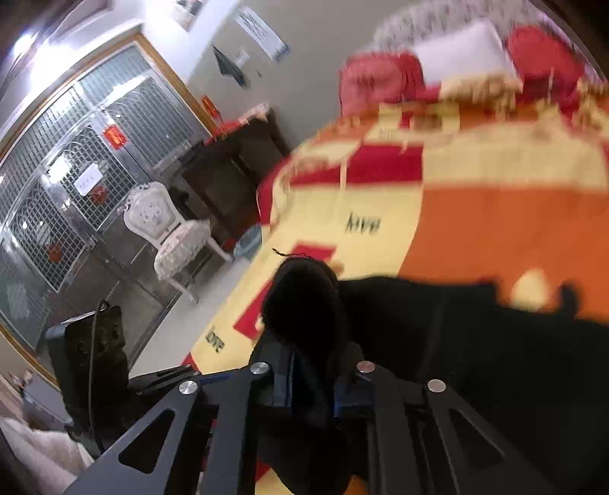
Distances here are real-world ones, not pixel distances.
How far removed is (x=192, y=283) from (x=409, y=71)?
2.208 meters

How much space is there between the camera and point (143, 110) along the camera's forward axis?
1.582 m

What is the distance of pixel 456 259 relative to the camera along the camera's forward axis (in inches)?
6.94

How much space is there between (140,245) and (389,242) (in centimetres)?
232.7

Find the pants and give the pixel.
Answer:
(304, 300)

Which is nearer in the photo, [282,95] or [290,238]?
[290,238]

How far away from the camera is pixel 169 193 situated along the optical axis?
172.2cm

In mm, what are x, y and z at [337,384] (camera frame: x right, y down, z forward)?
(10, 42, 73)

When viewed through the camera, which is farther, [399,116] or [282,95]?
[282,95]

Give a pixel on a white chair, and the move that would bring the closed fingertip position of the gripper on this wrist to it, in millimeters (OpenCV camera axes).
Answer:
(171,236), offset (-1112, -241, 1526)

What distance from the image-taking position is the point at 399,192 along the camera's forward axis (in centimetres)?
25.8

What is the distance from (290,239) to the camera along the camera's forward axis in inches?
14.32

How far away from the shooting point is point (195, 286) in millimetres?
1945

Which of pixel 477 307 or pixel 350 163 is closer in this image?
pixel 477 307

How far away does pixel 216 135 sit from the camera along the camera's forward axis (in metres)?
1.589

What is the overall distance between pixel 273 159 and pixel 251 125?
0.477 m

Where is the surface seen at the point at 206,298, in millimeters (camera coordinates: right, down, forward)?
(-798, 287, 1695)

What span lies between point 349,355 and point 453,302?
9.2 centimetres

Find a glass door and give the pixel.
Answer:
(76, 152)

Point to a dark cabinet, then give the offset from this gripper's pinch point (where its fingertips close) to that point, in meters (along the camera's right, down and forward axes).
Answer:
(236, 160), offset (-0.795, -1.154, 2.197)

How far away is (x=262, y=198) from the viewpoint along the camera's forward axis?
2.359 ft
